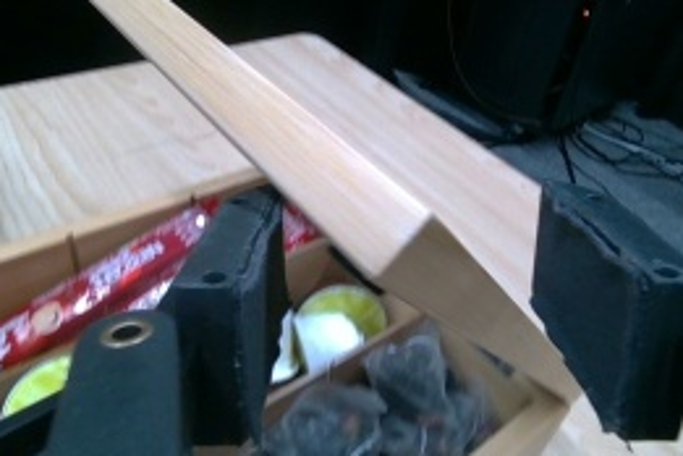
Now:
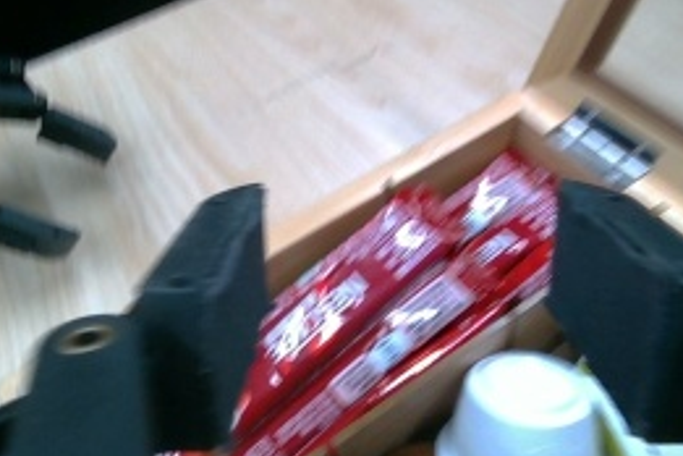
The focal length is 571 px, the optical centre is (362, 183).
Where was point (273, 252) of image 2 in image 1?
[105, 225]
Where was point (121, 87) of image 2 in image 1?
out of view
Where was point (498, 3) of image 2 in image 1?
[314, 113]
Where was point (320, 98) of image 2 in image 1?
[166, 158]
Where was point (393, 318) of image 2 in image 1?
hidden
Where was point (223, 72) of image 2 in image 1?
[91, 130]
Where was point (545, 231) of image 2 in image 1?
[291, 236]
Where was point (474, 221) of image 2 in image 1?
hidden
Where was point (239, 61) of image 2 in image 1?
[105, 125]
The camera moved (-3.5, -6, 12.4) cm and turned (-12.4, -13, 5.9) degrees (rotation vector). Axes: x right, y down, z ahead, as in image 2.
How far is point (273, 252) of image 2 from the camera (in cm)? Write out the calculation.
Match in image 1: (105, 225)
Lens distortion: small
Without the rotation = (105, 225) rotated by (12.4, 13, -5.9) degrees = (247, 120)
Shift in y = 120 - 252 = -132 px
Pixels from centre = 120 - 183 = -63 px
Depth = (focal length · move down - pixels from centre · move ahead) / shift = (571 · (-6) - (-63) · 12.4) / (-132) = (-3426 - (-781.2)) / (-132) = -2644.8 / (-132) = 20.0 cm
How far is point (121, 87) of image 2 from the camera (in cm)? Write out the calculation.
Match in image 1: out of view, so can't triangulate
Depth ≈ 39.8 cm
